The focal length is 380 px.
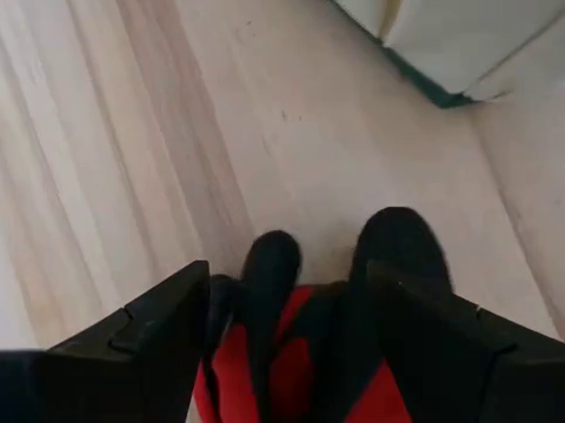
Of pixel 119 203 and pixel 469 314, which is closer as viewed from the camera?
pixel 469 314

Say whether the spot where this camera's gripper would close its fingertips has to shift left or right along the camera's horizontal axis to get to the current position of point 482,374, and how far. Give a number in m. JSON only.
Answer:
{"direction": "right", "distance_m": 0.029}

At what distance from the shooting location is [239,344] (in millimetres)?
118

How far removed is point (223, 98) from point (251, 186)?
46mm

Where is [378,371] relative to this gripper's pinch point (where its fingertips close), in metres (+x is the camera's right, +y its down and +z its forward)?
(0.025, 0.026, 0.001)

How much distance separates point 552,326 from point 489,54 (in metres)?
0.128

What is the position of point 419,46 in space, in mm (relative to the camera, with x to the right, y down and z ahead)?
(54, -66, 156)

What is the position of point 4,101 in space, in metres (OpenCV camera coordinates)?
(-0.142, -0.056, 0.184)

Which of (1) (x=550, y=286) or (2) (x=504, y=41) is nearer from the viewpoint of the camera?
(2) (x=504, y=41)

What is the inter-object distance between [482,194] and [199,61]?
15.2 centimetres

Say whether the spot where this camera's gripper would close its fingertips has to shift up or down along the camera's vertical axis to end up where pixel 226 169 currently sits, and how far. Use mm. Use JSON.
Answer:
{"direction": "up", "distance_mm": 40}

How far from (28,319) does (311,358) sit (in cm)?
14.3

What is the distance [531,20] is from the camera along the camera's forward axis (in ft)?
0.378

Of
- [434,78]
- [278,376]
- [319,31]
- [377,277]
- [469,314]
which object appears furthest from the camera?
[319,31]

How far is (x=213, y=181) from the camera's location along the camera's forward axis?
0.184 meters

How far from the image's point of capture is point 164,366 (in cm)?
6.9

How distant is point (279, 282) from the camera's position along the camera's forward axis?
5.23 inches

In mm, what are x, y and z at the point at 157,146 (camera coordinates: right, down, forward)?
(-62, -32, 184)

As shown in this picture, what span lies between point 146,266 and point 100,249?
24mm

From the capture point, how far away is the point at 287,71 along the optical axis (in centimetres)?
18.9

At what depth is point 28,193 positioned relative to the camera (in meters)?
0.180

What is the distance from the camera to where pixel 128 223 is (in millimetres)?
181

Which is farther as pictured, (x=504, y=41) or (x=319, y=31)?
(x=319, y=31)

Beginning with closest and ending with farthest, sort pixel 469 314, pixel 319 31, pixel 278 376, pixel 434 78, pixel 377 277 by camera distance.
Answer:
pixel 469 314, pixel 377 277, pixel 278 376, pixel 434 78, pixel 319 31

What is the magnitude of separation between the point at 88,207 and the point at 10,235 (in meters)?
0.042

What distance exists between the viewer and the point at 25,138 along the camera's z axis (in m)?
0.183

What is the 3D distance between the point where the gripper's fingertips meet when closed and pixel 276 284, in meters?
0.023
